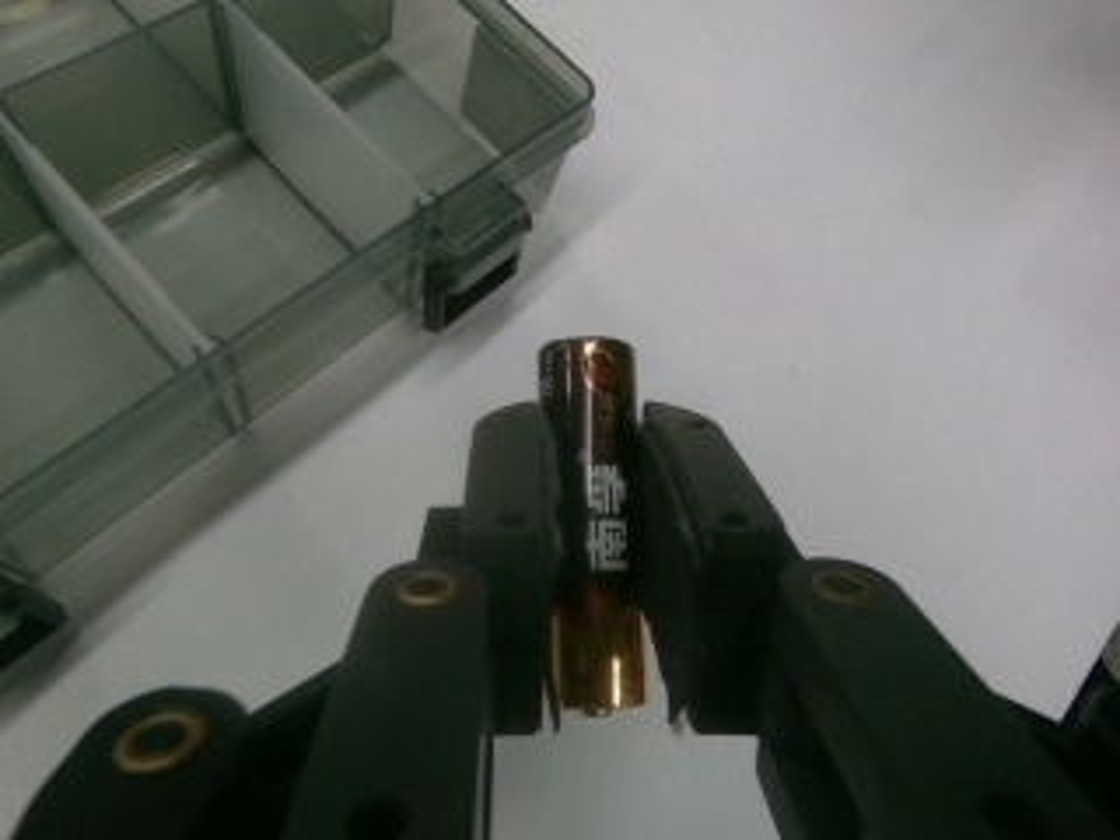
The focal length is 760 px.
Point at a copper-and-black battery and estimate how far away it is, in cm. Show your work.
Position in the image: (586, 369)
Edges: (586, 337), (598, 712)
Size in the image = √((598 - 586)² + (712 - 337)²) = 375 px
Actual size ≈ 5.0 cm
Distance = focal length × actual size / size in the image = 760 × 5.0 / 375 = 10.1 cm
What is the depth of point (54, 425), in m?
0.154
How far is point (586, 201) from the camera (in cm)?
20.3
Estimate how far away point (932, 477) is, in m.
0.201
